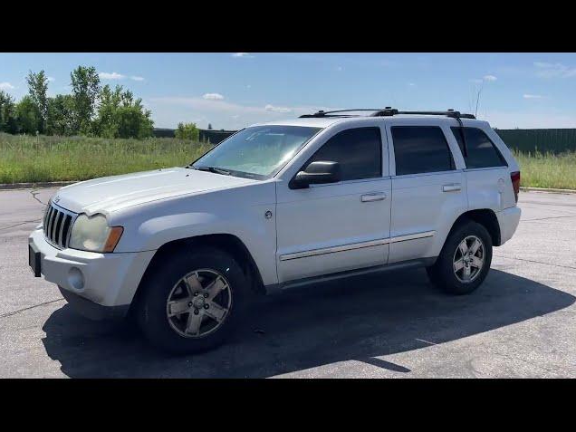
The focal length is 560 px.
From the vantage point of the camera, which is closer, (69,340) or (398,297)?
(69,340)

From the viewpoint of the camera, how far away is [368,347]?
14.7 feet

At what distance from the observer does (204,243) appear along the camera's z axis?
4370mm

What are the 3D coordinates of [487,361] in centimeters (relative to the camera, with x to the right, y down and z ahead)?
(151, 110, 423)

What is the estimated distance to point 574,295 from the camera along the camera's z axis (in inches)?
237

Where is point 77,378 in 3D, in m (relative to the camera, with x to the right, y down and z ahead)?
(-1.46, 1.13, 3.88)

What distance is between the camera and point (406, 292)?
19.8 ft

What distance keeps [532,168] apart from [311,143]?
18.4 meters

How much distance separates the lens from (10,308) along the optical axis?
5340 mm

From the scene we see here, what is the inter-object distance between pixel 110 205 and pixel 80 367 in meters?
1.20

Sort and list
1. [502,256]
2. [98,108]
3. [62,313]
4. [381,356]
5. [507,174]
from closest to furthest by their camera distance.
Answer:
1. [381,356]
2. [62,313]
3. [507,174]
4. [502,256]
5. [98,108]

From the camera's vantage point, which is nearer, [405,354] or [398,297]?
[405,354]

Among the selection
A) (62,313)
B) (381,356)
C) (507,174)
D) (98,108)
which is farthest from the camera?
(98,108)

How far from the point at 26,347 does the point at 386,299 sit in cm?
340

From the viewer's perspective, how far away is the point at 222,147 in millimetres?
5850

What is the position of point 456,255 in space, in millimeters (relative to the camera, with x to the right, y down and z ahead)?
(1763, 418, 5855)

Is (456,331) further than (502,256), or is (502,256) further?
(502,256)

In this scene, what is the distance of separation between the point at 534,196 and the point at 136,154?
14327 mm

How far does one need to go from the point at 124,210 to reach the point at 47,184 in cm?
1495

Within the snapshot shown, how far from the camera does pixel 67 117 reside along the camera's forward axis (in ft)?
261

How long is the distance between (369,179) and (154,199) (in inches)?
79.5

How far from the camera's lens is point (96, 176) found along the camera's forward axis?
19363 millimetres

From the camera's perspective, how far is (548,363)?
4199 mm
